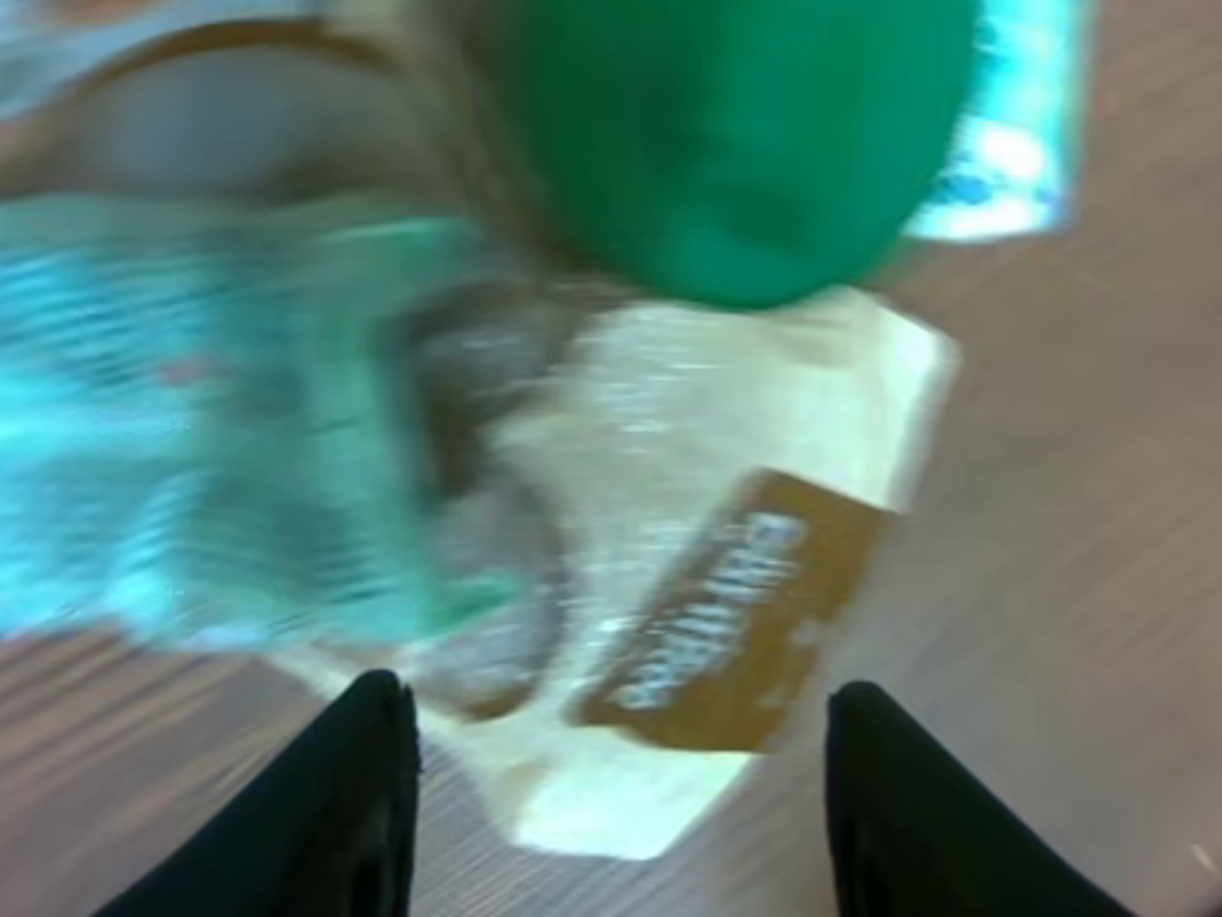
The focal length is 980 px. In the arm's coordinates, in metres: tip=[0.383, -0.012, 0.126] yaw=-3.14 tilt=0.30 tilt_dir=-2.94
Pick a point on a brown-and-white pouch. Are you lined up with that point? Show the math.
Brown-and-white pouch: pixel (728, 583)
Going straight down, the gripper lands at: (510, 405)
Offset right in the image ≈ 0.044 m
Offset up in the image ≈ -0.047 m
Image right, in the arm's axes = (cos(yaw), sin(yaw)) = (cos(-3.14), sin(-3.14)) = (-1.000, -0.002)
Image up, in the arm's axes = (-sin(yaw), cos(yaw)) = (0.002, -1.000)
Move = offset right × image right + offset up × image up = 0.044 × (-1.000, -0.002) + (-0.047) × (0.002, -1.000) = (-0.044, 0.047) m
Goal = tip + move = (0.383, -0.012) + (-0.044, 0.047) = (0.339, 0.035) m
Length of the move = √((-0.044)² + 0.047²) = 0.064 m
Lined up (within 0.02 m)? 0.064 ≥ 0.02, so no
